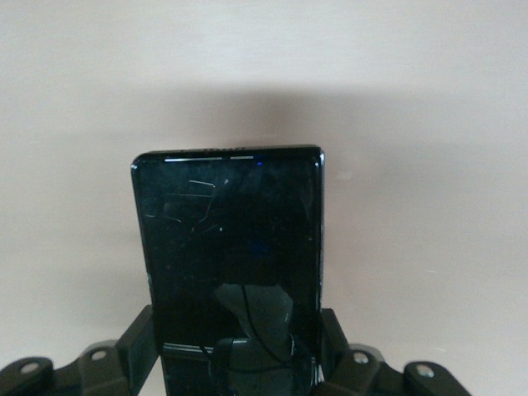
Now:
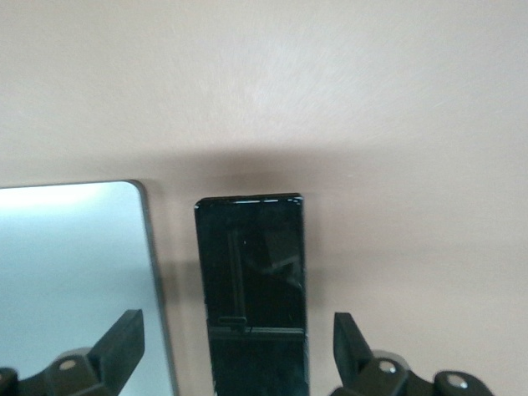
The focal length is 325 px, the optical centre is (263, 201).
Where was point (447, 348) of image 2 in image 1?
[88, 343]
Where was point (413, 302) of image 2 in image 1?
[51, 305]
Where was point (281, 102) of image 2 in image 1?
out of view
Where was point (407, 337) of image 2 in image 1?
[53, 331]
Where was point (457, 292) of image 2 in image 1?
[85, 301]
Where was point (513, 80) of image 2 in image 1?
[93, 131]
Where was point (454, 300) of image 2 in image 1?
[85, 307]
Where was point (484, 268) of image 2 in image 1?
[104, 285]
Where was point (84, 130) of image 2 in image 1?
out of view
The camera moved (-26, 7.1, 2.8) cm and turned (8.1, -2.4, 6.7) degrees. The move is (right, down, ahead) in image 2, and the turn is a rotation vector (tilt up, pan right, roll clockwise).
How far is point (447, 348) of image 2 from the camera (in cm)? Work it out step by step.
In image 1: (88, 343)
Lens distortion: small
Without the rotation = (88, 343) rotated by (-8.1, 2.4, -6.7) degrees = (113, 418)
Disparity in x = 113 - 447 = -334 px
Pixels from centre = 113 - 263 = -150 px
Depth = (focal length · move right - pixels from centre · move ahead) / disparity = (325 · (-26) - (-150) · 2.8) / (-334) = (-8450 - (-420)) / (-334) = -8030 / (-334) = 24.0 cm
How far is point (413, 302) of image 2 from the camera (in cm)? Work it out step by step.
In image 1: (51, 305)
Lens distortion: small
Without the rotation = (51, 305) rotated by (-8.1, 2.4, -6.7) degrees = (74, 380)
Disparity in x = 74 - 413 = -339 px
Pixels from centre = 74 - 263 = -189 px
Depth = (focal length · move right - pixels from centre · move ahead) / disparity = (325 · (-26) - (-189) · 2.8) / (-339) = (-8450 - (-529.2)) / (-339) = -7920.8 / (-339) = 23.4 cm
